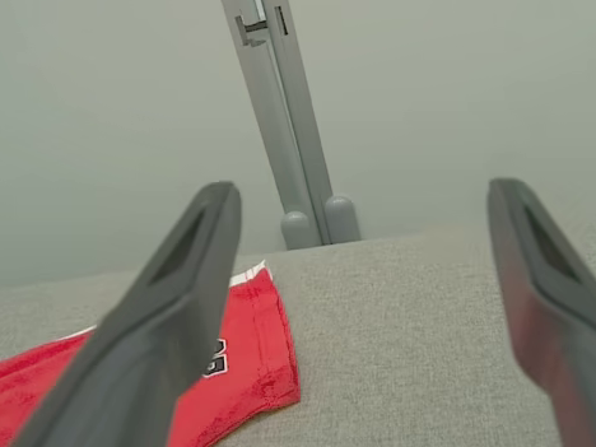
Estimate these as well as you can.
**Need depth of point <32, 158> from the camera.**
0.791 metres.

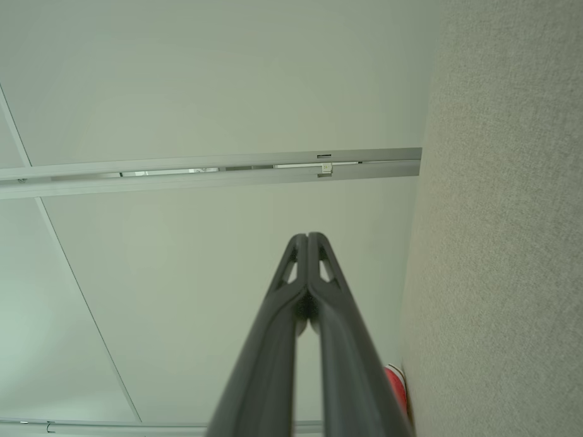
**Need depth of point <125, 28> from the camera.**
0.494 metres.

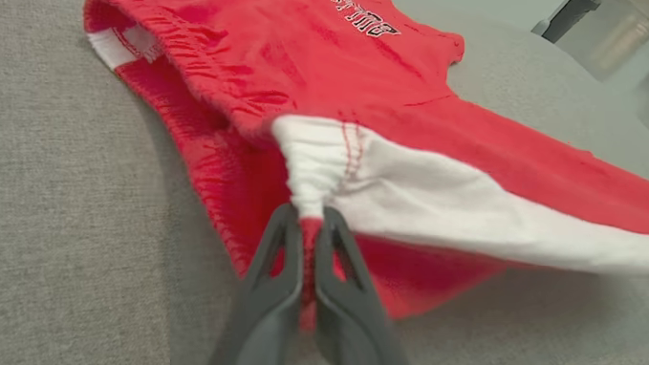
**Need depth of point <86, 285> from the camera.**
0.143 metres.

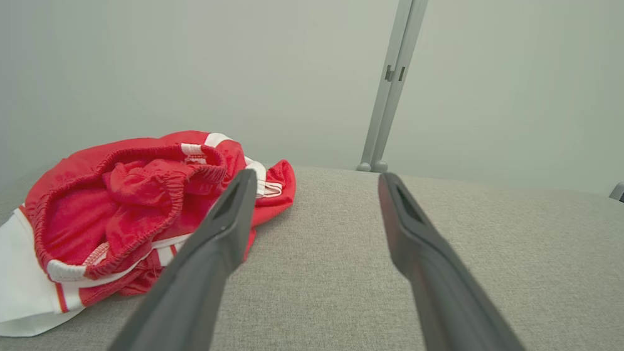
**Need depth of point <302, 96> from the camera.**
0.692 metres.

